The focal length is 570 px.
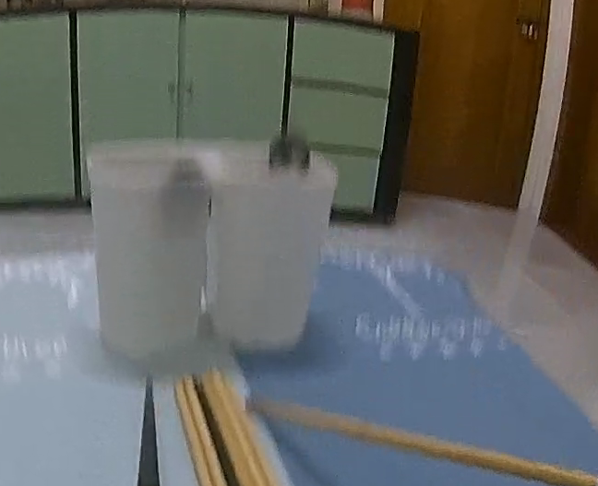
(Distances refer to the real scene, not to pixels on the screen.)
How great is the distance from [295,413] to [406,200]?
2.400m

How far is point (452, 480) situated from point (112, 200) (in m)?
0.246

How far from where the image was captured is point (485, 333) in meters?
0.459

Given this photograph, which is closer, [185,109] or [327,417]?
[327,417]

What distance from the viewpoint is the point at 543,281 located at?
2036mm

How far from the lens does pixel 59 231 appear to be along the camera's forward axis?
5.854ft

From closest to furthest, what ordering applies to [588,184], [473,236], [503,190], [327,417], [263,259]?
1. [327,417]
2. [263,259]
3. [473,236]
4. [588,184]
5. [503,190]

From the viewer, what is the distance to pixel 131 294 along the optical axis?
330 millimetres

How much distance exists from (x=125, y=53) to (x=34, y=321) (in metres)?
1.649

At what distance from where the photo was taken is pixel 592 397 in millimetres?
1359

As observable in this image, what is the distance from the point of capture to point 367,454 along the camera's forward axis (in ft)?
0.981

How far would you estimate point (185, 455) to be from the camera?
27.4 cm

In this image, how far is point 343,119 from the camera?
2.023 metres

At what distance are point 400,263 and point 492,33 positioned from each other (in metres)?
2.406

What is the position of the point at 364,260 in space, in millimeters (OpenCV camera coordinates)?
(63, 15, 548)

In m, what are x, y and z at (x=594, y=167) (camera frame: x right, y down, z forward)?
(1.507, -0.446, 2.570)

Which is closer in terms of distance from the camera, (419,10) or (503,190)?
(419,10)

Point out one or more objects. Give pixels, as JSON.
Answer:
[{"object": "dark chopstick", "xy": [147, 453]}]
